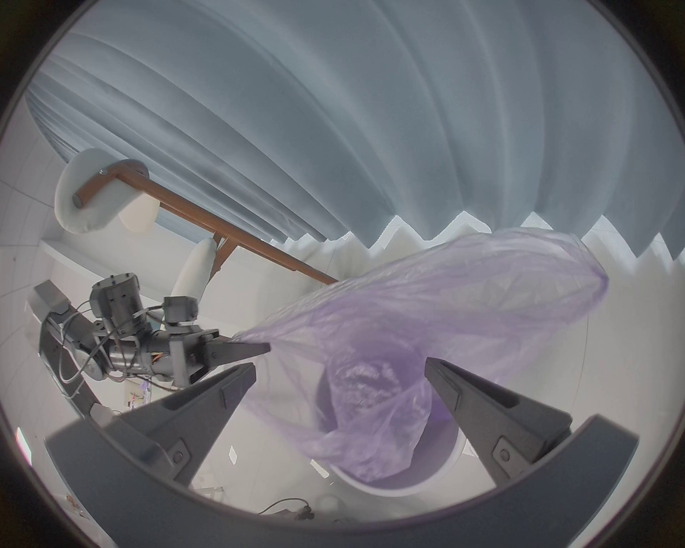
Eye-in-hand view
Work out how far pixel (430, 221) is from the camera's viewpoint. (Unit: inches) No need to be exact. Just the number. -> 16
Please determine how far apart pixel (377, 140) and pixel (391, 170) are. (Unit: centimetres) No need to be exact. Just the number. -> 7
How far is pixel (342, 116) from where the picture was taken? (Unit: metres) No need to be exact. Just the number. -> 0.30
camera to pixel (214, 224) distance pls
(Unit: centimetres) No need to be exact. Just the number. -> 31
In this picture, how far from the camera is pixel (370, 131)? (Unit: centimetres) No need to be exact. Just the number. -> 24
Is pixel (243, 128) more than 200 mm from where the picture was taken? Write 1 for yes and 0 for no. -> 1
